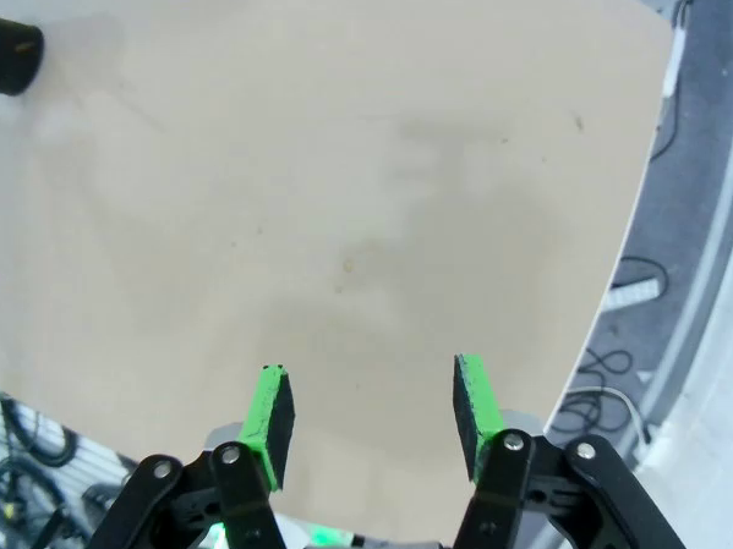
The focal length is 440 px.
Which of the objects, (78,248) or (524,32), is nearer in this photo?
(524,32)

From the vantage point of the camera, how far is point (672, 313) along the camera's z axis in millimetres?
1269

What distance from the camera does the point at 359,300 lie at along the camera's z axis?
1.199 feet

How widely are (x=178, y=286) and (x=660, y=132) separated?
1428 millimetres

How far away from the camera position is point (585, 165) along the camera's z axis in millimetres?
331

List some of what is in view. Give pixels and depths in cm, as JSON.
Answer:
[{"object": "power strip", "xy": [630, 286], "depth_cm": 126.3}]

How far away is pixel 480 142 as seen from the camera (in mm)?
333

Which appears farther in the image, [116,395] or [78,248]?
[116,395]

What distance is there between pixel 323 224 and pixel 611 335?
4.224 ft

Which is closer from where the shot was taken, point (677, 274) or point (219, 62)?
point (219, 62)

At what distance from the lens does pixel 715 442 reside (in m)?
1.04

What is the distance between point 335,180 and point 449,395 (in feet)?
0.69

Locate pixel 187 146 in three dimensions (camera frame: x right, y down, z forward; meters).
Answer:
(-0.150, -0.109, 0.344)

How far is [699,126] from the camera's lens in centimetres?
112.9

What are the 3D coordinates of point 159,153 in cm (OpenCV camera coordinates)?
(-17.8, -10.5, 34.6)

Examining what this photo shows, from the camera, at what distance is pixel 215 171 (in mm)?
348

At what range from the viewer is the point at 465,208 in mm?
345

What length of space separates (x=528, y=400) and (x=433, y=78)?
11.47 inches
